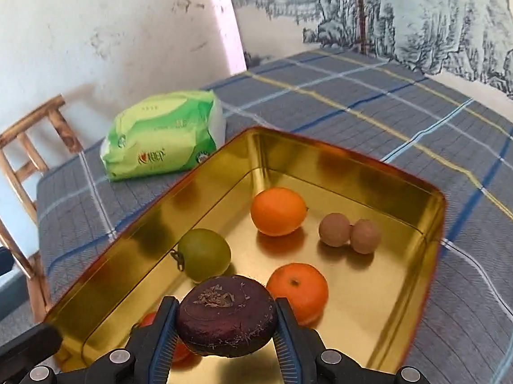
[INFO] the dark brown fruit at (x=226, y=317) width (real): 0.04 m
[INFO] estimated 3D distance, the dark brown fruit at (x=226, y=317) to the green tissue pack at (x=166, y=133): 0.21 m
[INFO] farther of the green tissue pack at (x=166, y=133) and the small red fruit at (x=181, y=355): the green tissue pack
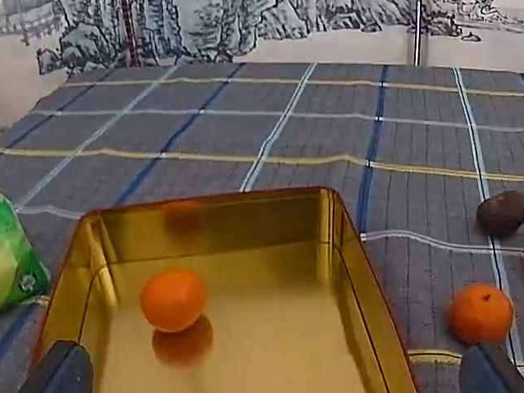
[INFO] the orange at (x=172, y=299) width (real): 0.04 m
